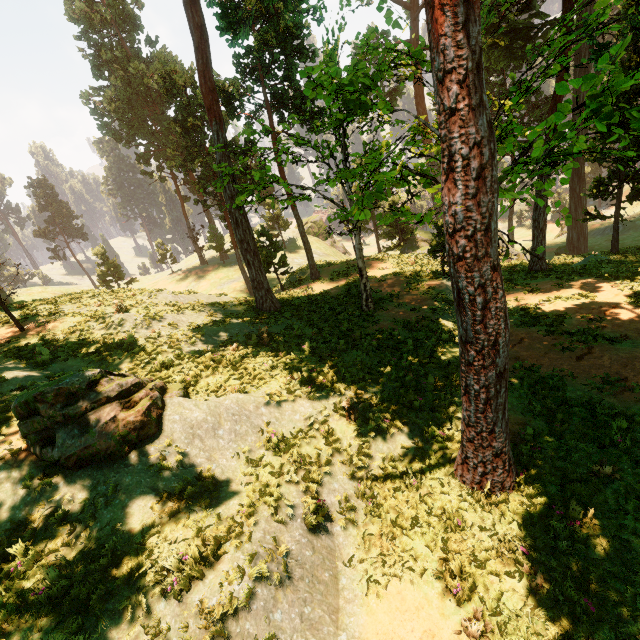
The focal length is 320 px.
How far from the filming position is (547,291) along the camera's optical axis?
1694 centimetres

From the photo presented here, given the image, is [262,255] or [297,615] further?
[262,255]

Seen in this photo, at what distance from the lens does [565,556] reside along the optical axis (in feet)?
19.8

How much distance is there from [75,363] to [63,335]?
2478 millimetres

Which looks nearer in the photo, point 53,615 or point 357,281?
point 53,615

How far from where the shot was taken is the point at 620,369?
9.84 m

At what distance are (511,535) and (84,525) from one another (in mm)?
8665

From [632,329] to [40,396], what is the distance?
1821 centimetres

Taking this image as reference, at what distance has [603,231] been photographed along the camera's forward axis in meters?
42.1

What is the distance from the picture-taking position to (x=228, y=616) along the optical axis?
5367mm

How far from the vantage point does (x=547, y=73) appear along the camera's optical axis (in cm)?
698

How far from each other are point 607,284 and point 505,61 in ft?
99.3

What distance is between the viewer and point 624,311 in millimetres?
13062

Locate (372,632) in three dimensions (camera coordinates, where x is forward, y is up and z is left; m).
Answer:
(5.85, -5.71, -0.96)

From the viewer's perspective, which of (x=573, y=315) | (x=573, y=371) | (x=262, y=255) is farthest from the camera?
(x=262, y=255)

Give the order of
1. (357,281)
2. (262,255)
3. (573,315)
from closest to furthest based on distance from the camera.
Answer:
1. (573,315)
2. (357,281)
3. (262,255)

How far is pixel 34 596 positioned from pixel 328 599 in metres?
5.28

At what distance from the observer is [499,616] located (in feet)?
18.4

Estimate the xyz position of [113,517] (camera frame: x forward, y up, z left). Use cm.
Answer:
(656, -405, 423)

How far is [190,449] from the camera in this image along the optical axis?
799 cm

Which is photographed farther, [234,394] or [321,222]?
[321,222]

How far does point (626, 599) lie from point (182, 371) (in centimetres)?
1197

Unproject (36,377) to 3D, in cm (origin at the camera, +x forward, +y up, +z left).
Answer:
(1018, -183, 902)
